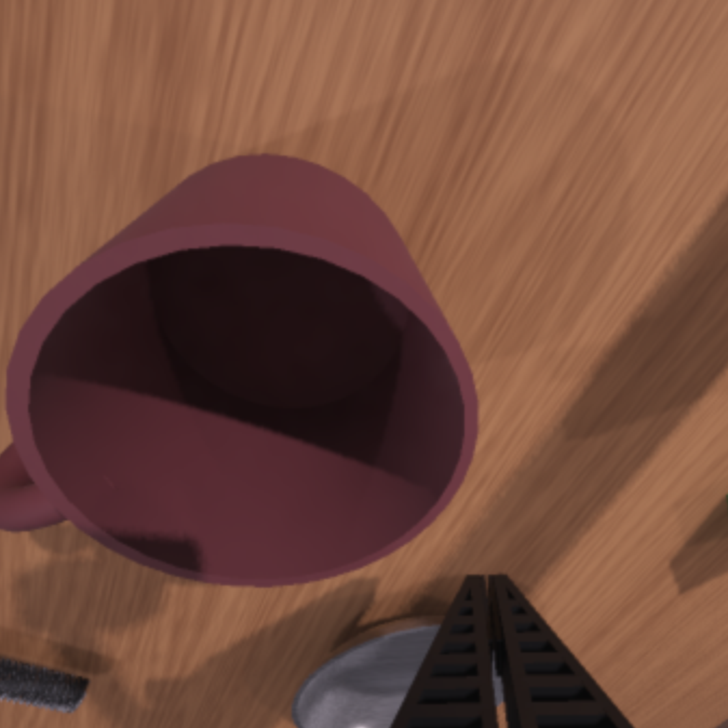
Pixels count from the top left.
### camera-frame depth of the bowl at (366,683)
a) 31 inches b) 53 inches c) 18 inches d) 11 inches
d

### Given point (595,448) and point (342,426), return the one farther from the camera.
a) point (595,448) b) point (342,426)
a

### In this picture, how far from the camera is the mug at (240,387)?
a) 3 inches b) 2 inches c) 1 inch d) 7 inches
d

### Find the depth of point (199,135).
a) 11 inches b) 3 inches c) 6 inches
c

